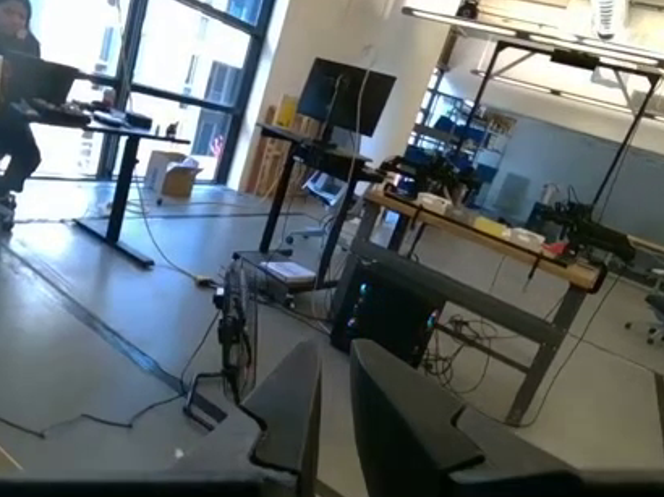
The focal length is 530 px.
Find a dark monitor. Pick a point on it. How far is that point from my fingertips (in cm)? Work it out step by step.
Where the fingertips would meet: pixel (342, 357), depth ~ 10.9 cm
Dark monitor: pixel (331, 96), depth ~ 306.8 cm
Forward = object depth - fingertip depth = 306.8 - 10.9 = 295.9 cm
Right of the fingertips ~ 21.9 cm
Down from the fingertips ~ -102.4 cm
Distance = sqrt(forward**2 + right**2 + down**2) = sqrt(295.9**2 + 21.9**2 + (-102.4)**2) = 313.9 cm
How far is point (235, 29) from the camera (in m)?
4.924
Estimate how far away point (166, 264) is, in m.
3.256
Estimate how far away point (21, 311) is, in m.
2.273
